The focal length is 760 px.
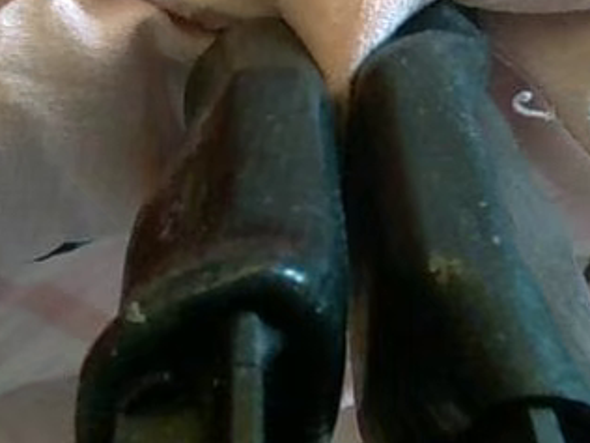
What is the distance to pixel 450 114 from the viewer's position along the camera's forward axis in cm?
6.4

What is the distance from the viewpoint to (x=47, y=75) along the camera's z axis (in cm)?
9.3

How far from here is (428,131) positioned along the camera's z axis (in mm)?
63

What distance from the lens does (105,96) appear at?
96 mm

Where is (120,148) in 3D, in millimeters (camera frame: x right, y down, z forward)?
(-24, -10, 102)

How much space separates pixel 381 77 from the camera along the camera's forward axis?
0.068 meters

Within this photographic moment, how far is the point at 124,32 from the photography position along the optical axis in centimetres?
9.3

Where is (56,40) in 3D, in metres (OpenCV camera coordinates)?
(-0.030, -0.023, 0.092)

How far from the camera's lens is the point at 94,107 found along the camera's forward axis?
9.7 cm

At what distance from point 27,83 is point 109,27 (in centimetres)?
1.3

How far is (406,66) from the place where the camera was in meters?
0.068

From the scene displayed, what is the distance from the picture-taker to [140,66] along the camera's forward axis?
96 mm

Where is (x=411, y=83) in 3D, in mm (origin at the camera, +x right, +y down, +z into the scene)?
(11, -13, 66)
